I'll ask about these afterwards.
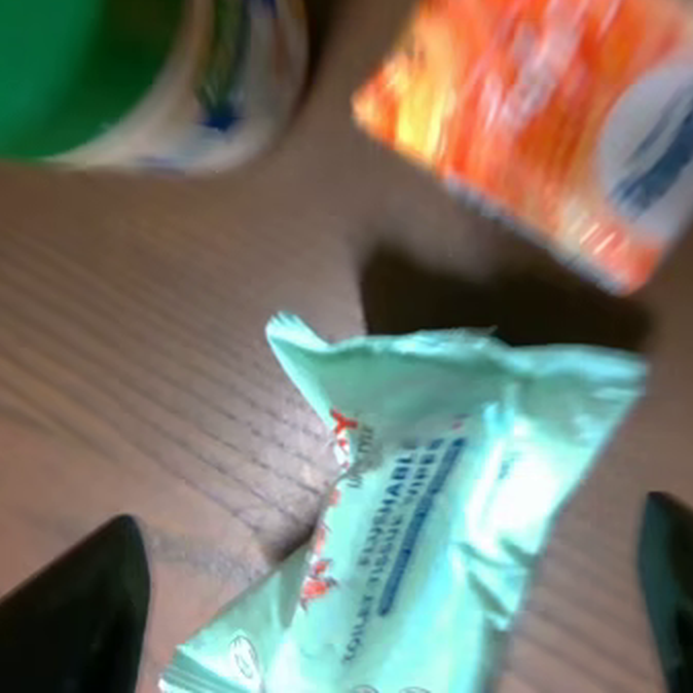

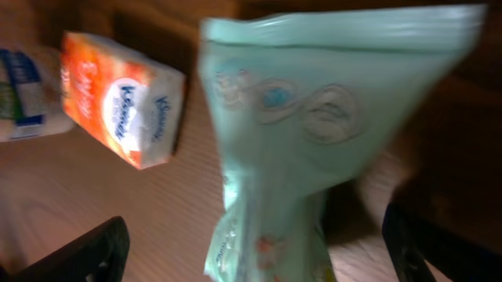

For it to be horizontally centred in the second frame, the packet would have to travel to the right.
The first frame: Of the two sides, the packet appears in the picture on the right.
